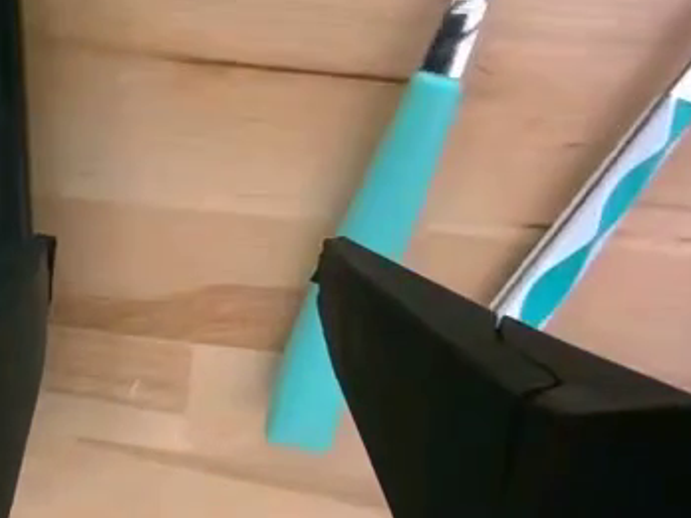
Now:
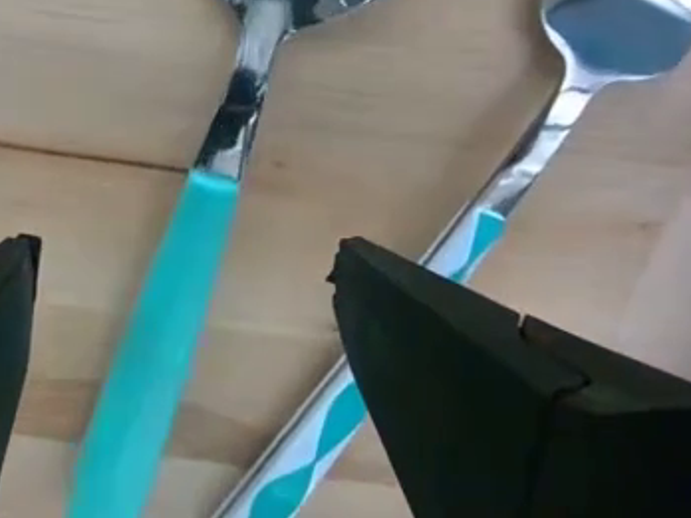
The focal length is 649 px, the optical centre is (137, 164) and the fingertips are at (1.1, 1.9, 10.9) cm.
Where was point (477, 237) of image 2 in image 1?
[675, 118]
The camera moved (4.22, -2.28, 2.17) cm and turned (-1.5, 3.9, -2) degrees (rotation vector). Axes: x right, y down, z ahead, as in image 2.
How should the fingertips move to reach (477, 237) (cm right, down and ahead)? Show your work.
In image 1: (675, 118)
Lens distortion: small
With the camera's turn undone = (675, 118) rotated by (1.5, -3.9, 2) degrees = (607, 121)
Shift in x = 607 − 477 = 130 px
Pixels from centre = 607 − 137 = 470 px
Depth = (focal length × move right − pixels from centre × move ahead) / shift = (649 × 4.22 − 470 × 2.17) / 130 = (2738.78 − 1019.9) / 130 = 1718.88 / 130 = 13.2 cm
Right of the camera = (x − centre x) × depth / focal length = (477 − 137) × 13.2 / 649 = 6.9 cm
Down from the camera = (y − centre y) × depth / focal length = (237 − 164) × 13.2 / 649 = 1.5 cm
From the fingertips = (right, down, depth) − fingertips = (6.9, 1.5, 13.2) − (1.1, 1.9, 10.9) = (5.8, -0.4, 2.3) cm
If I closed now, would that point be between the fingertips? no
